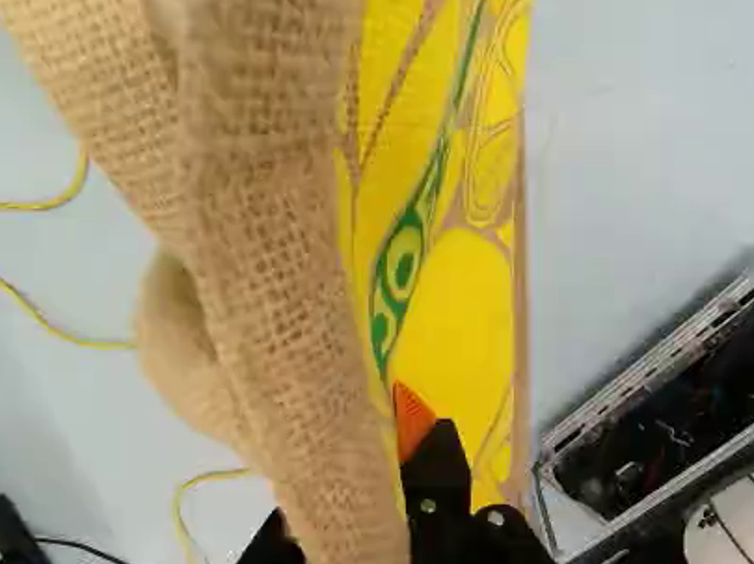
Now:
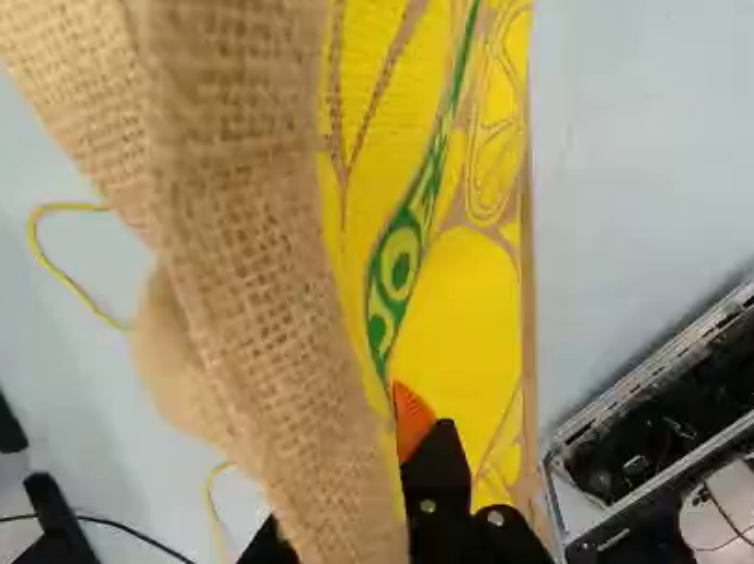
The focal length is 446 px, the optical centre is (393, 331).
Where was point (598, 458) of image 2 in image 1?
[589, 465]
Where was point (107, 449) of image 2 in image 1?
[64, 468]
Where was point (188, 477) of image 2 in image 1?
[155, 495]
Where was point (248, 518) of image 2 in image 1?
[222, 535]
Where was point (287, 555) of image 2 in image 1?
on the gripper
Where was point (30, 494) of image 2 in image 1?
out of view
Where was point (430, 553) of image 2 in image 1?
on the gripper
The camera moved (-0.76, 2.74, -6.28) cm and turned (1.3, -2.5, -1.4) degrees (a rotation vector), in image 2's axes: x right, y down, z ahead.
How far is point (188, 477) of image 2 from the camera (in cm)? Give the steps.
Match in image 1: (155, 495)
Lens distortion: small
Corrected for the turn = (155, 495) rotated by (-1.3, 2.5, 1.4) degrees = (174, 497)
Parallax in y = 497 − 477 = 20 px
Pixels from centre = 497 − 331 = 166 px
Depth = (focal length × move down − pixels from centre × move ahead) ÷ parallax = (446 × 2.74 − 166 × (-6.28)) ÷ 20 = (1222.04 − (-1042.48)) ÷ 20 = 2264.52 ÷ 20 = 113.2 cm
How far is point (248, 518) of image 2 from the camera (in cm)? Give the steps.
Match in image 1: (222, 535)
Lens distortion: small
Corrected for the turn = (222, 535) rotated by (-1.3, 2.5, 1.4) degrees = (237, 540)
Parallax in y = 540 − 518 = 22 px
Pixels from centre = 540 − 331 = 209 px
Depth = (focal length × move down − pixels from centre × move ahead) ÷ parallax = (446 × 2.74 − 209 × (-6.28)) ÷ 22 = (1222.04 − (-1312.52)) ÷ 22 = 2534.56 ÷ 22 = 115.2 cm
